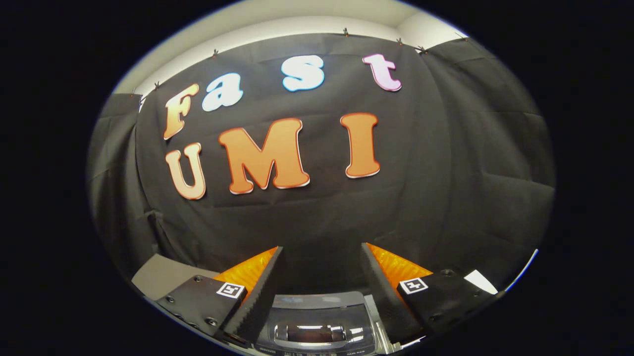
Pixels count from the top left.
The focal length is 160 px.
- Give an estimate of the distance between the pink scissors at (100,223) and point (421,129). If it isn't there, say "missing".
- missing
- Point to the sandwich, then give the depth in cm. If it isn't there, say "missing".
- missing
